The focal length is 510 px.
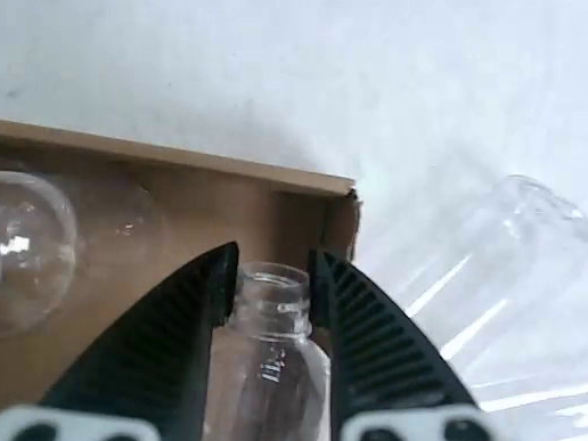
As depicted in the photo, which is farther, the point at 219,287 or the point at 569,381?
the point at 569,381

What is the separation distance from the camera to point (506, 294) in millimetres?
207

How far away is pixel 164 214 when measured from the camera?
201mm

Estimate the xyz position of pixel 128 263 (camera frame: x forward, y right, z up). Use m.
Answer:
(0.202, -0.065, -0.017)

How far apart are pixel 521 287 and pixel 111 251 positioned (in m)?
0.163

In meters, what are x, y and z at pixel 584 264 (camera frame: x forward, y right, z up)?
(0.206, 0.115, -0.018)

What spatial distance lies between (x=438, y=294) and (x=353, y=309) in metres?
0.103

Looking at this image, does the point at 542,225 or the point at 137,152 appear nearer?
the point at 137,152

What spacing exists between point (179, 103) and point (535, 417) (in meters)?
0.189

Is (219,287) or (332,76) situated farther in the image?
(332,76)

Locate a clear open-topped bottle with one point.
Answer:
(271, 373)

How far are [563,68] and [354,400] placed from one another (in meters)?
0.175

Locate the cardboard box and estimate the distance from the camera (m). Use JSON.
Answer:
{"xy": [145, 155], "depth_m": 0.142}

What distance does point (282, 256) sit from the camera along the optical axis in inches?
7.92

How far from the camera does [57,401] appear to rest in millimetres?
84

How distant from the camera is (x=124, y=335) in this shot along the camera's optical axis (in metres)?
0.102

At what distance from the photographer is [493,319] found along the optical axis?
0.679ft

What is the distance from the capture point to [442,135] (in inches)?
8.00

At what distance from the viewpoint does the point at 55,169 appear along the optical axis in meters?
0.197
